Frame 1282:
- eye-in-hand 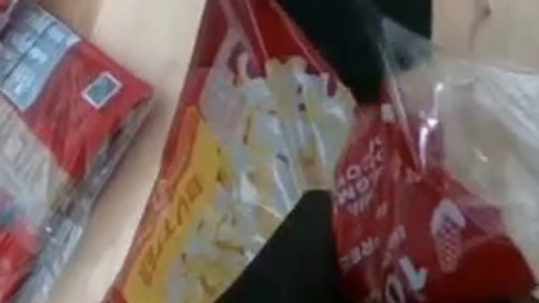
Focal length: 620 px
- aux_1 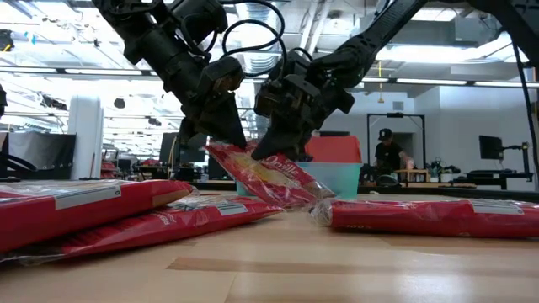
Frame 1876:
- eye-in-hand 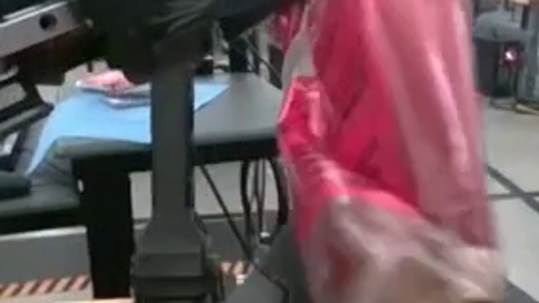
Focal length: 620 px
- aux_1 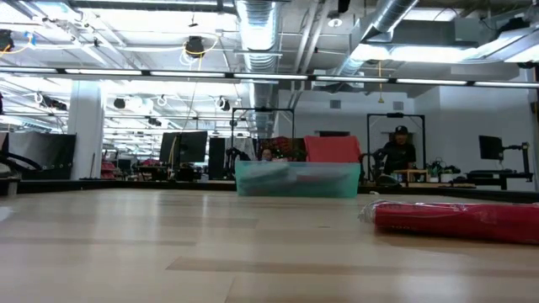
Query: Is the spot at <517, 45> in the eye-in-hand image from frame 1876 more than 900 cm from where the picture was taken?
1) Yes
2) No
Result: 2
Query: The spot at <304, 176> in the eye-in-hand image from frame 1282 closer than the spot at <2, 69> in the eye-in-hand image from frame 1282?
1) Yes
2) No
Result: 1
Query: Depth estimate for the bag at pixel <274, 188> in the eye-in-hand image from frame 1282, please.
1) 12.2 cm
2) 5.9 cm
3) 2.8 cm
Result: 1
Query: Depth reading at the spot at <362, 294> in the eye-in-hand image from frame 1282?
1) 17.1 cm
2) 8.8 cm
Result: 2
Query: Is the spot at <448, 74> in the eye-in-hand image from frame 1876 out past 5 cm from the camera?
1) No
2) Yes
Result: 2
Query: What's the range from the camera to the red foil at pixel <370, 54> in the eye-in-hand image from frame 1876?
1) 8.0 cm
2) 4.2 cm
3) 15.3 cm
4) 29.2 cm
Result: 1
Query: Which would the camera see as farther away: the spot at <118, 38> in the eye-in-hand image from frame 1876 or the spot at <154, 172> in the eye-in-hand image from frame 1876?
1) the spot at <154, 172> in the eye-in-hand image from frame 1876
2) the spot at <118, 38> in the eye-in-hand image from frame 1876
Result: 1
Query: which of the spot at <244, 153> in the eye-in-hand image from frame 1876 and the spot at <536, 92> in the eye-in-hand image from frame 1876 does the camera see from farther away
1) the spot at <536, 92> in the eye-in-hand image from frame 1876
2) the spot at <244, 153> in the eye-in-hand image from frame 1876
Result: 1
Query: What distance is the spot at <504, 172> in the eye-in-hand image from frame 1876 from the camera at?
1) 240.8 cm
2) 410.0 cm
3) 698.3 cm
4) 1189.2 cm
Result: 2
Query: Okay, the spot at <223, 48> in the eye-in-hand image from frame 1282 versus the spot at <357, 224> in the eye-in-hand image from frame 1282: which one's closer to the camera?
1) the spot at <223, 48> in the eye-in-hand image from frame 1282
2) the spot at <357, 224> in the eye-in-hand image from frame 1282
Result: 2
